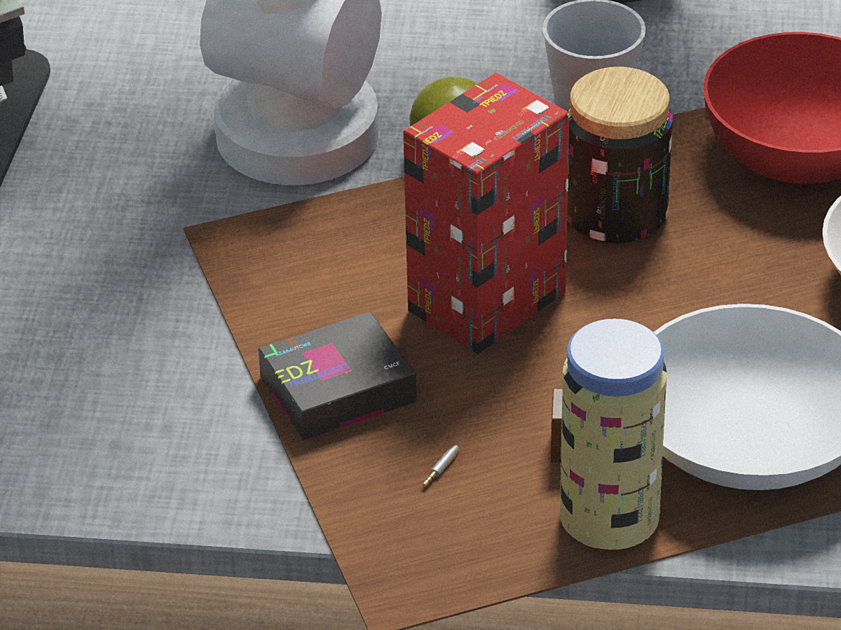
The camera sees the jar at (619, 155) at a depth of 2.06 m.
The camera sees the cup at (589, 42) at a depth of 2.24 m.
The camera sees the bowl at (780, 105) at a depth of 2.23 m.
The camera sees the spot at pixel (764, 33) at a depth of 2.33 m.
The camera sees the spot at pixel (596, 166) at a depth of 2.08 m.
